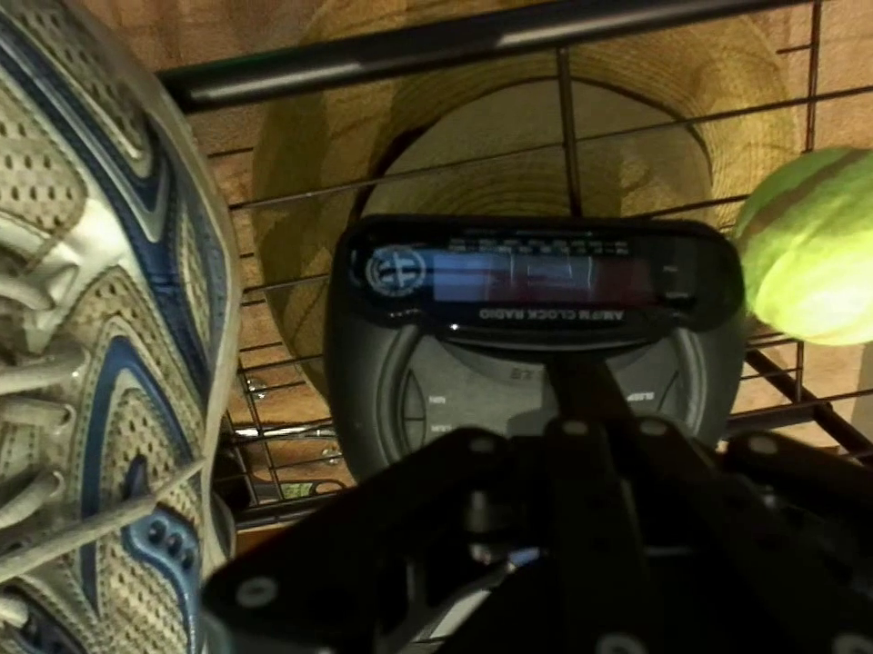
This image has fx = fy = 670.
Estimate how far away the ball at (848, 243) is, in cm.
21.9
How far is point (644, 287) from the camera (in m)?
0.201
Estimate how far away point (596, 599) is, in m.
0.075
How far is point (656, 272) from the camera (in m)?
0.202
